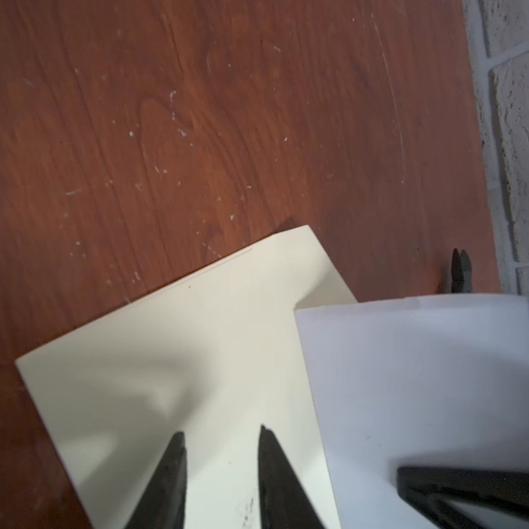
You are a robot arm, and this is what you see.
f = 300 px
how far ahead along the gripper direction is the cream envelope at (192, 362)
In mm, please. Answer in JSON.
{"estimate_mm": 26}
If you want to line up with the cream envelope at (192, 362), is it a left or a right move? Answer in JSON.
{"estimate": "left"}
